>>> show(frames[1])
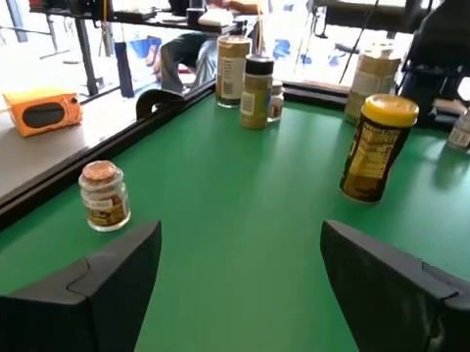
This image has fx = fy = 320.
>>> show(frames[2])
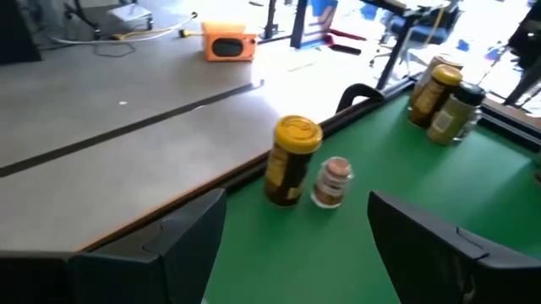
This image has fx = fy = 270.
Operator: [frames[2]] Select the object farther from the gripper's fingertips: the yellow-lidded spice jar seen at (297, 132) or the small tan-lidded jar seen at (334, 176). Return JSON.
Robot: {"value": "small tan-lidded jar"}
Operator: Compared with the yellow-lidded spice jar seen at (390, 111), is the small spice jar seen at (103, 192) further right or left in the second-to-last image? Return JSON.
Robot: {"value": "left"}
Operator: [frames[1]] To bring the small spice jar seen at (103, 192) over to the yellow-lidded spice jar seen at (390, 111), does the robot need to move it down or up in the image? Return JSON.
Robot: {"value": "up"}
